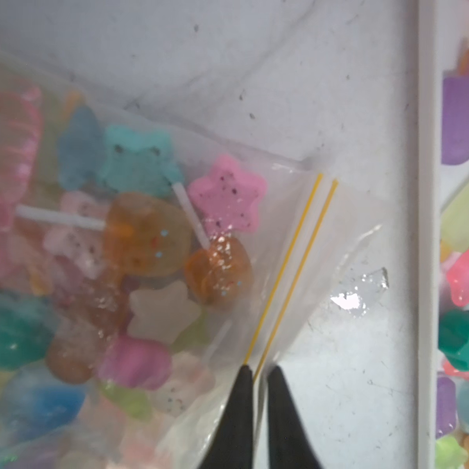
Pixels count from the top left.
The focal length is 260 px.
The tray near <426, 244> — how much sideways and how much up or down to line up?
A) right 61 mm; up 39 mm
B) right 61 mm; down 39 mm
C) left 61 mm; up 39 mm
D) left 61 mm; down 39 mm
A

Compute the distance along the gripper's forward axis from the finger tips to the tray near <426, 244>.
24 mm

